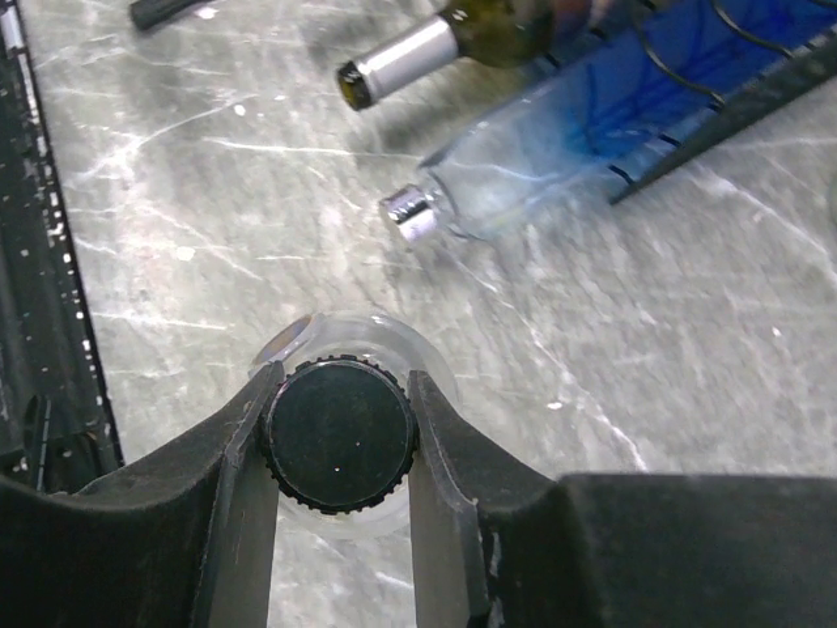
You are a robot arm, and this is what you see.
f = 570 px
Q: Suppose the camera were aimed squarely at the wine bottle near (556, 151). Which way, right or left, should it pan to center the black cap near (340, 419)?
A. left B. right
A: A
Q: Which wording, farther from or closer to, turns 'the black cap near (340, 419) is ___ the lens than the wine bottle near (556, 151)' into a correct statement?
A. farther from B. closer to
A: B
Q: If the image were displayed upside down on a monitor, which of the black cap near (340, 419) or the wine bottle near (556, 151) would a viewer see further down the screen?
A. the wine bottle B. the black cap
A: A
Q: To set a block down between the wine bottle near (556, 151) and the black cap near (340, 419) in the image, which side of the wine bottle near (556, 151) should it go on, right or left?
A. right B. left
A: B
